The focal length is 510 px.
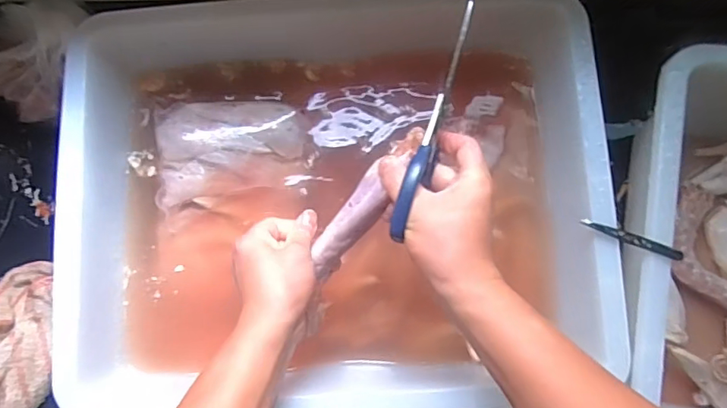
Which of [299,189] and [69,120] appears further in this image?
[299,189]

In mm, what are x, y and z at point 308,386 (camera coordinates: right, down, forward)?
(-52, 173, 487)

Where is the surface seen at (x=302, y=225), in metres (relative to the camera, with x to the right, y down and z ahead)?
(-0.057, 0.020, 0.478)

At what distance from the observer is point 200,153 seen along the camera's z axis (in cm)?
52.3

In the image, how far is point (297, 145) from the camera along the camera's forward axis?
1.783ft

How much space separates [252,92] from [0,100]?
11.15 inches

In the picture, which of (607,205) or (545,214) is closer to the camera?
(607,205)

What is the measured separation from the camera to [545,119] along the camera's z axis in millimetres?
522

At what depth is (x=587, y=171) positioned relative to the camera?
18.01 inches

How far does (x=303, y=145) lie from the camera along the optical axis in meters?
0.54

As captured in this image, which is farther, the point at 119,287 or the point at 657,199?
the point at 119,287

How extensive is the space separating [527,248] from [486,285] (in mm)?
197

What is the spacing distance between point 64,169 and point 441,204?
0.34m

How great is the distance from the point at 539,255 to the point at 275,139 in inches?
11.73

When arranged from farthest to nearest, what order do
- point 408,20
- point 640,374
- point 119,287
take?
point 408,20 → point 119,287 → point 640,374

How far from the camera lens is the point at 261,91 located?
54.0 cm

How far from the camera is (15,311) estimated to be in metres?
0.57

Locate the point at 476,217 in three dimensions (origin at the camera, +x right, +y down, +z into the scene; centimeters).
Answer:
(8.1, 1.0, 36.7)

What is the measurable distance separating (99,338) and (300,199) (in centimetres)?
23.0

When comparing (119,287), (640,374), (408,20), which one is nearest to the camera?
(640,374)

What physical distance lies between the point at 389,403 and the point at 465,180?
0.714 feet

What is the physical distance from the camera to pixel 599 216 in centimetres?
45.1

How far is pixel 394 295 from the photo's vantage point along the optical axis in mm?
541
